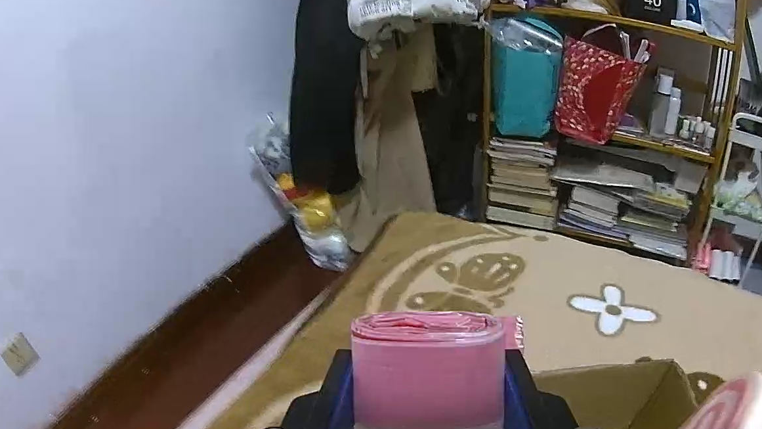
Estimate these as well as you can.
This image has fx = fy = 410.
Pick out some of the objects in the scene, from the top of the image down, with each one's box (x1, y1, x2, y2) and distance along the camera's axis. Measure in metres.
- teal bag: [492, 17, 562, 138]; 0.943 m
- red bag: [554, 24, 647, 144]; 0.861 m
- white bottle: [649, 68, 674, 135]; 0.965 m
- wooden shelf: [575, 132, 714, 166]; 0.975 m

